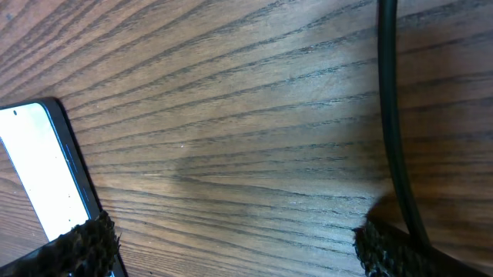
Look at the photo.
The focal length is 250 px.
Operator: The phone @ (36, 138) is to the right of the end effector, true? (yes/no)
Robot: No.
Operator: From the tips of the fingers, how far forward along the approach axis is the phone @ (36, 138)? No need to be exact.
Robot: The phone @ (36, 138) is 0.07 m ahead.
